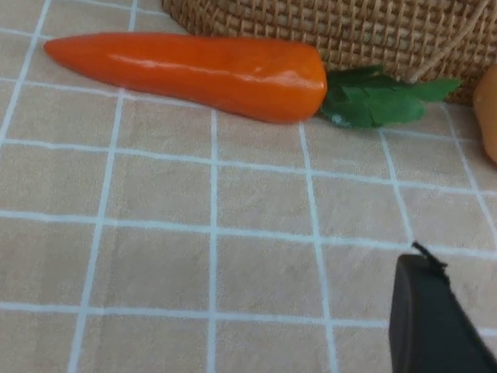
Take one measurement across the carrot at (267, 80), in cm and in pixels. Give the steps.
True span ≈ 21.0 cm
Edge pixels: (45, 51), (427, 101)
Apparent span = sqrt((427 - 45)^2 + (101 - 51)^2) = 385 px
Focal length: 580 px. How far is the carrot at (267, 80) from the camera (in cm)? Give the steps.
Distance = focal length * true span / apparent span = 580 * 21.0 / 385 = 31.6 cm
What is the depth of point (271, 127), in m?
0.33
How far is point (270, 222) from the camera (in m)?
0.28
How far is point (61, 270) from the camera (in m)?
0.23
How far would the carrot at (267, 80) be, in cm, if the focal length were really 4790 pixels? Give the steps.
Distance = focal length * true span / apparent span = 4790 * 21.0 / 385 = 261.3 cm
